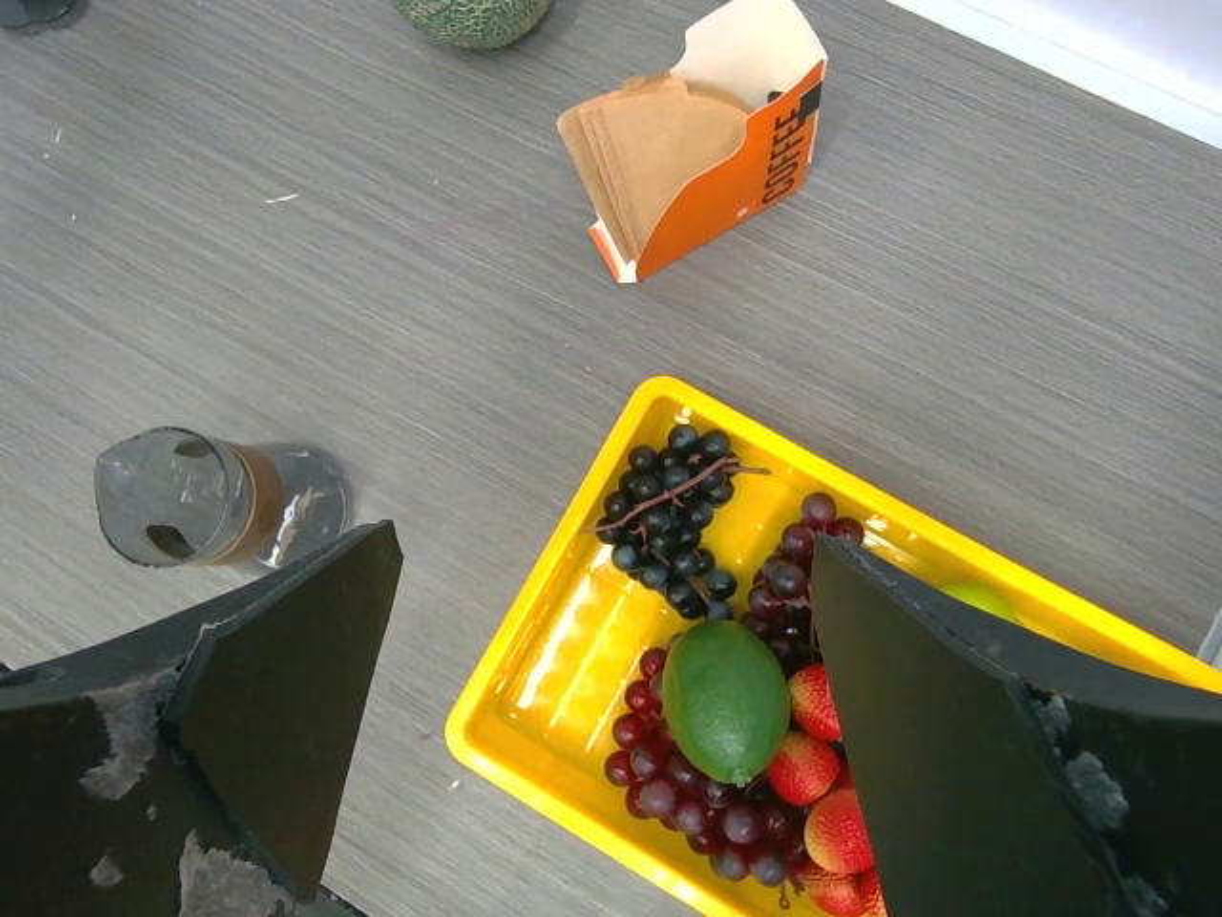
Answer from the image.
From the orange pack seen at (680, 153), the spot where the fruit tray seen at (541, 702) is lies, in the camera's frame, 0.086 metres left, 0.338 metres down and 0.018 metres forward.
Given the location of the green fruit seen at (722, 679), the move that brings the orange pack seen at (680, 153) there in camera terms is 0.013 metres right, 0.293 metres down and 0.083 metres back.
